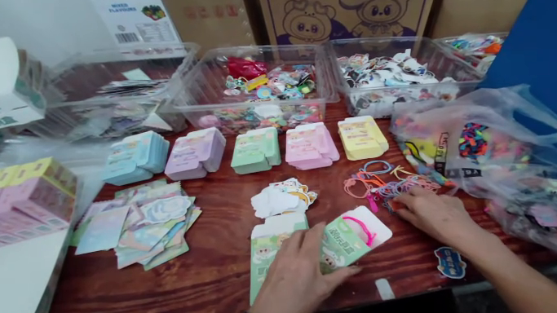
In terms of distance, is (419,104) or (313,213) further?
(419,104)

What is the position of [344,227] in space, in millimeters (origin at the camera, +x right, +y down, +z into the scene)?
(84, 120, 313)

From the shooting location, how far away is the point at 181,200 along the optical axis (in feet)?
1.652

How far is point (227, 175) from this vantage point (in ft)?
1.845

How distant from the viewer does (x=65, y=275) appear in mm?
454

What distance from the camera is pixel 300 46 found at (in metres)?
0.925

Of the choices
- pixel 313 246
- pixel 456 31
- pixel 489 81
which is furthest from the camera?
pixel 456 31

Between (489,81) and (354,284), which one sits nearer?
(354,284)

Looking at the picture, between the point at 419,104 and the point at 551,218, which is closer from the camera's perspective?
the point at 551,218

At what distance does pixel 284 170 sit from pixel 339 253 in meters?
0.270

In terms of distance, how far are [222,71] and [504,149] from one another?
2.694 ft

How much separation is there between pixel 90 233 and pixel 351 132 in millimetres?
527

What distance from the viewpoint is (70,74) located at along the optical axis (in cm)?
83.5

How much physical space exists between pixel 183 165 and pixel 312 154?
24.5 centimetres

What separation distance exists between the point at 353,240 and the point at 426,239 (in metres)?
0.157

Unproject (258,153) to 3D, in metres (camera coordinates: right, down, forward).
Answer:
(-0.037, -0.007, 0.524)

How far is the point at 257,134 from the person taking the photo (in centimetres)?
58.6

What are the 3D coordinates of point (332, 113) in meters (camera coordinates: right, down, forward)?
(0.148, -0.158, 0.684)

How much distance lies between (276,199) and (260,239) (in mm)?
93

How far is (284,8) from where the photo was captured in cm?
83.1

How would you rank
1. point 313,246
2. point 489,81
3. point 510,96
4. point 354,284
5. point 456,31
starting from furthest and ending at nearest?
point 456,31 > point 489,81 > point 510,96 > point 354,284 > point 313,246

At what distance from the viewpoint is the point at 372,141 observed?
1.648ft

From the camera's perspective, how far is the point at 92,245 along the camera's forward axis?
1.570 feet
